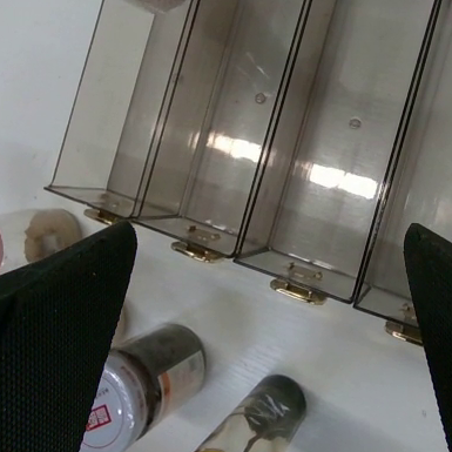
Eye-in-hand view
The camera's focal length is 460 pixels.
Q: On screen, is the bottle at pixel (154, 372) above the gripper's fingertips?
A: No.
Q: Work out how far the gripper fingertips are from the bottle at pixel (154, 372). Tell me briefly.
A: That's about 20.7 cm.
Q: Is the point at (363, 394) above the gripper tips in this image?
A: No.
